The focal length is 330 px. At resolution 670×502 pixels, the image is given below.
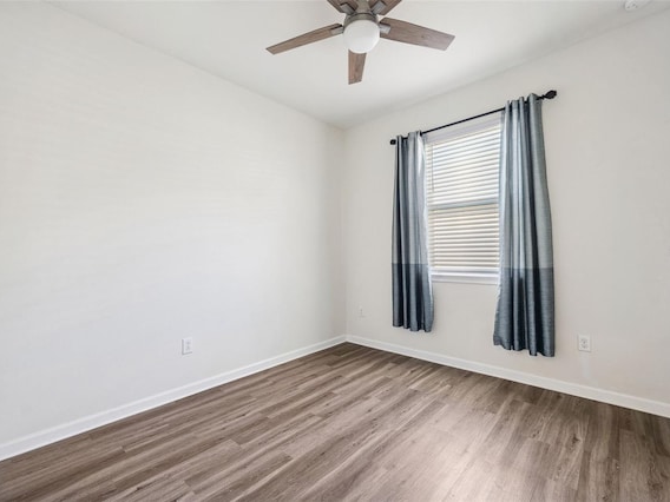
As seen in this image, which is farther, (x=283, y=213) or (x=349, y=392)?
(x=283, y=213)

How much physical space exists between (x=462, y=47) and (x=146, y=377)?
134 inches

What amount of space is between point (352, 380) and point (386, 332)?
38.1 inches

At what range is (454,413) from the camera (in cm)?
226

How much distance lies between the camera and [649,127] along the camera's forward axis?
2.21 m

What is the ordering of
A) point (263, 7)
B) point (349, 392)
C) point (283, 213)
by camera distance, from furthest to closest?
1. point (283, 213)
2. point (349, 392)
3. point (263, 7)

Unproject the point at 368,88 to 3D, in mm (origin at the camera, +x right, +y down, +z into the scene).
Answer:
(318, -1539, 3105)

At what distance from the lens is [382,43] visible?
243 cm

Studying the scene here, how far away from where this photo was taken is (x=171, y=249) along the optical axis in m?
2.51

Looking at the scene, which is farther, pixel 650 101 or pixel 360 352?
pixel 360 352

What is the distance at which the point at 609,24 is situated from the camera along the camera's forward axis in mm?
2272

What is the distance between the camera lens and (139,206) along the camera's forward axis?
234 centimetres

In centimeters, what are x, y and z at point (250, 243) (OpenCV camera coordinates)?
(-80, -7, 308)

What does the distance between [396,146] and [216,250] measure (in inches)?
83.3

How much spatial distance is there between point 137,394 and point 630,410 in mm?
3426

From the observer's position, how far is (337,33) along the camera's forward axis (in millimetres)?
1940

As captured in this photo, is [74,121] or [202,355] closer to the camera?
[74,121]

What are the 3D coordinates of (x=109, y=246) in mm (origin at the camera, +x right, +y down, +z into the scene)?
(-1524, -27, 2197)

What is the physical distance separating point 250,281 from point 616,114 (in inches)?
124

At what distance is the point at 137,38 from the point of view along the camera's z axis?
233 cm

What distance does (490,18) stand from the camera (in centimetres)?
217

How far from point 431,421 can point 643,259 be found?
1808mm

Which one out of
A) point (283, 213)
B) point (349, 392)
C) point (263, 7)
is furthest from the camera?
point (283, 213)
